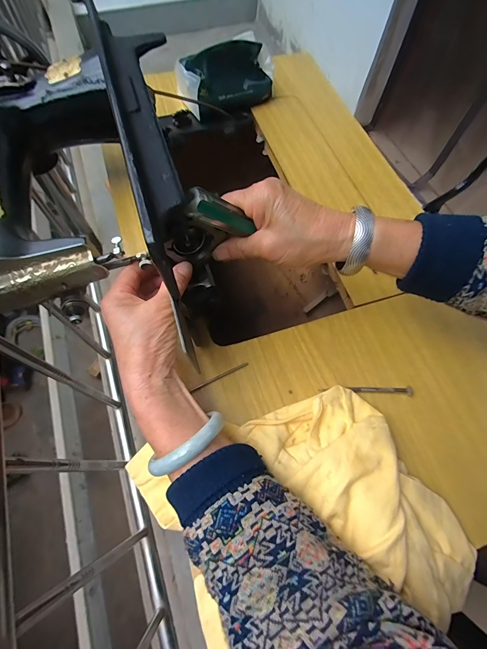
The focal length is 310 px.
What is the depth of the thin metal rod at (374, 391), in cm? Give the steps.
Edge pixels: (346, 389), (413, 389)
True size ≈ 7.3 cm
Size in the image = 413 − 346 = 67 px
Depth = focal length × true size ÷ size in the image = 310 × 7.3 ÷ 67 = 33.8 cm
